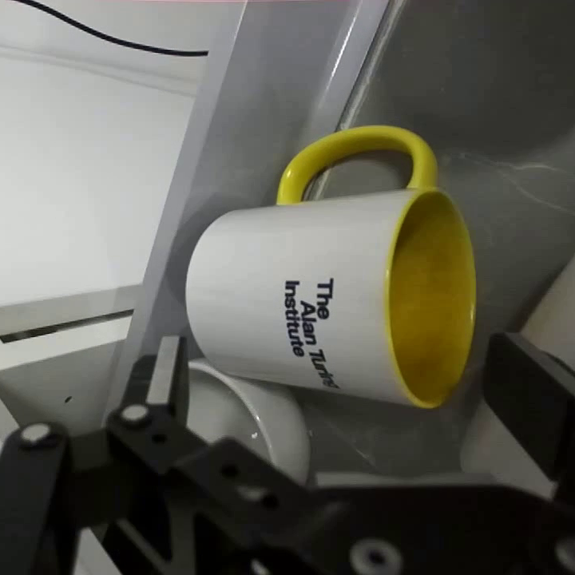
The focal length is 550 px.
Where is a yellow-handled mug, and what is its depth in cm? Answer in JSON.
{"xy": [332, 280], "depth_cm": 18.8}
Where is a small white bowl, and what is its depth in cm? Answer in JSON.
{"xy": [247, 410], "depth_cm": 27.7}
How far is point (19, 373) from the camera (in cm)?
27.0
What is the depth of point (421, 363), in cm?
23.0
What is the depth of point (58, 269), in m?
0.318
